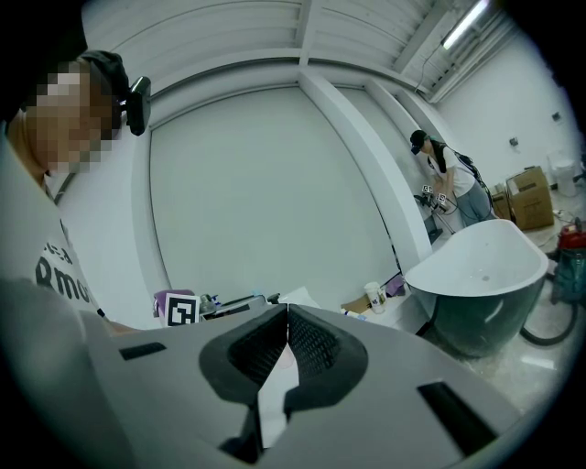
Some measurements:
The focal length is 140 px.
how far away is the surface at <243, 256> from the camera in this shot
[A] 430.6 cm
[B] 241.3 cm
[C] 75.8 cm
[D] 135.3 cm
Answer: [C] 75.8 cm
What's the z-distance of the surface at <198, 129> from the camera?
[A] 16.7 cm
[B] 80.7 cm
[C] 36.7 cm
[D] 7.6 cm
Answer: [B] 80.7 cm
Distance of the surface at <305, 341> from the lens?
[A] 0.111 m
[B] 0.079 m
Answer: [B] 0.079 m
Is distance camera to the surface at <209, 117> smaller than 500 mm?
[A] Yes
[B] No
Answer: [B] No
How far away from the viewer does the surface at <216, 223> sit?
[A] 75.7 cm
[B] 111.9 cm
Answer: [A] 75.7 cm
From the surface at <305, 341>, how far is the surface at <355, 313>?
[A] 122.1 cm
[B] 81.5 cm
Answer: [B] 81.5 cm
